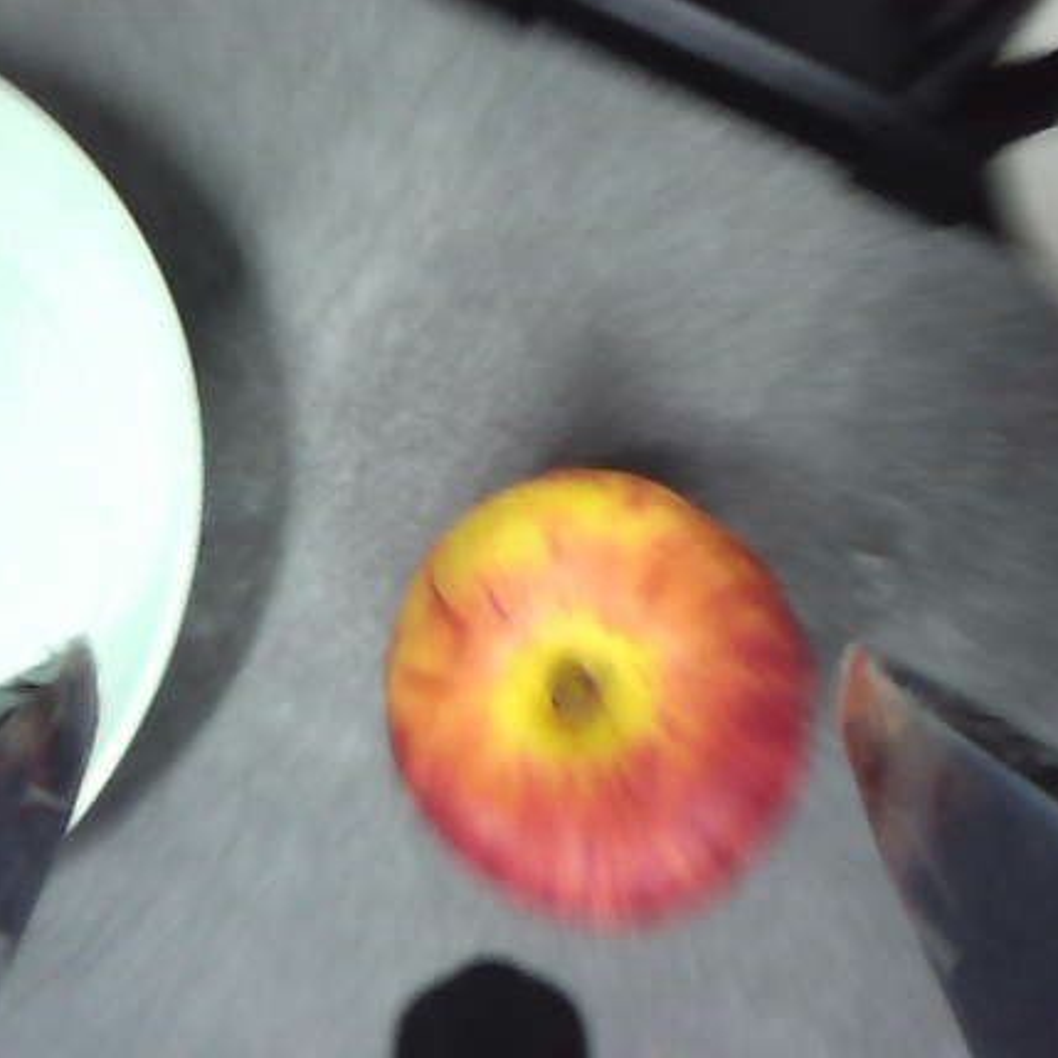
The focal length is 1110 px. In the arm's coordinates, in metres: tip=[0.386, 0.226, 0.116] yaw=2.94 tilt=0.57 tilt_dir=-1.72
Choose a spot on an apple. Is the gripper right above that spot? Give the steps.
Apple: pixel (598, 662)
Spot straight below the gripper: (478, 680)
Offset right in the image ≈ 0.018 m
Offset up in the image ≈ 0.004 m
Image right, in the arm's axes = (cos(yaw), sin(yaw)) = (cos(2.94), sin(2.94)) = (-0.980, 0.200)
Image up, in the arm's axes = (-sin(yaw), cos(yaw)) = (-0.200, -0.980)
Move = offset right × image right + offset up × image up = 0.018 × (-0.980, 0.200) + 0.004 × (-0.200, -0.980) = (-0.018, 0.000) m
Goal = tip + move = (0.386, 0.226) + (-0.018, 0.000) = (0.368, 0.226) m
Length of the move = √((-0.018)² + 0.000²) = 0.018 m
Lined up (within 0.02 m)? 0.018 < 0.02, so yes
